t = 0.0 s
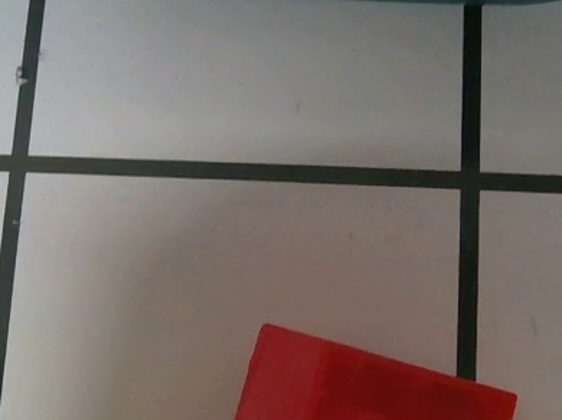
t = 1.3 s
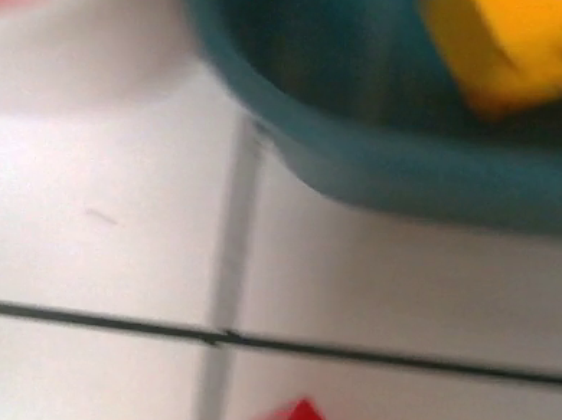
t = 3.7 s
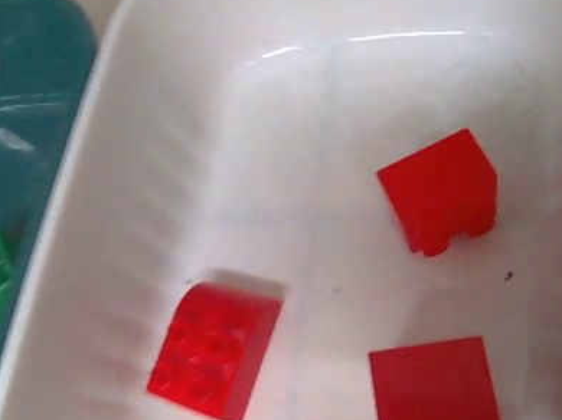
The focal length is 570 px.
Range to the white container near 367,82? 9.4 in
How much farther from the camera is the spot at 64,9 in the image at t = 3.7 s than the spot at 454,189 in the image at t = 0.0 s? 4.2 in
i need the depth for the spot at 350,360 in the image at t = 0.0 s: 3.5 in
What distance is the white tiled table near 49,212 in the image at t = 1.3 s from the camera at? 6.7 in
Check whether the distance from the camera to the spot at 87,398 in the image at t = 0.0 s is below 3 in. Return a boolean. false
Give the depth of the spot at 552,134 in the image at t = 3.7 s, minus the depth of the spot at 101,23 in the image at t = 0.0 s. 2.7 in
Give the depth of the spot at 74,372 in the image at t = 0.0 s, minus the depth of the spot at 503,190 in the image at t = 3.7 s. -3.4 in
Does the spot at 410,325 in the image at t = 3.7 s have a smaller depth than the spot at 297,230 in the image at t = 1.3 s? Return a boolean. false
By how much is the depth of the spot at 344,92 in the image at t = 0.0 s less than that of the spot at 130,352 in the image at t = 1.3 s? 1.1 in
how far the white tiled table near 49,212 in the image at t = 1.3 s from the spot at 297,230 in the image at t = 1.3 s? 3.0 in
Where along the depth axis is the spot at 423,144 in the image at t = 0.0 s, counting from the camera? 4.9 in
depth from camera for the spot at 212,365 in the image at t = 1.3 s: 6.0 in
